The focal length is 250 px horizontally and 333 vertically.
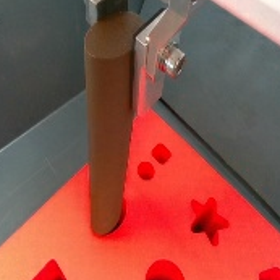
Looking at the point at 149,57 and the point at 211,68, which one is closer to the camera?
the point at 149,57

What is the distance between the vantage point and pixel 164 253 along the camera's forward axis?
0.754 feet

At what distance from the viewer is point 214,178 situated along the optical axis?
0.897 feet

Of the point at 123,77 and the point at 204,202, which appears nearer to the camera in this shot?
the point at 123,77

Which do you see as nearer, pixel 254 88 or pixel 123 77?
pixel 123 77

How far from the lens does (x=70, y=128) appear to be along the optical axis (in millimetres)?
347

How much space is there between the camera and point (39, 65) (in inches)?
12.62

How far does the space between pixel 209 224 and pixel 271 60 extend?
0.169 meters

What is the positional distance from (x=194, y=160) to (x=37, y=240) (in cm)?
17.0

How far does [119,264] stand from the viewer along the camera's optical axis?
22.0 centimetres

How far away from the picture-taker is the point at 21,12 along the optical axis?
0.283 meters

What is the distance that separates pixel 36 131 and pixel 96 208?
0.599ft

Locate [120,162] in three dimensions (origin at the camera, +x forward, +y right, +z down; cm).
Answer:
(16.6, -1.3, 1.1)

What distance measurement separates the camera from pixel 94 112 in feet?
0.443

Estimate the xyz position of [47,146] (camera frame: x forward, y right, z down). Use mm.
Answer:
(329, -124, 7)

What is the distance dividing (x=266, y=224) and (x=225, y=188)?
1.68 inches

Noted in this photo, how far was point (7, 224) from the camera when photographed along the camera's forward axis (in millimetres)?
274
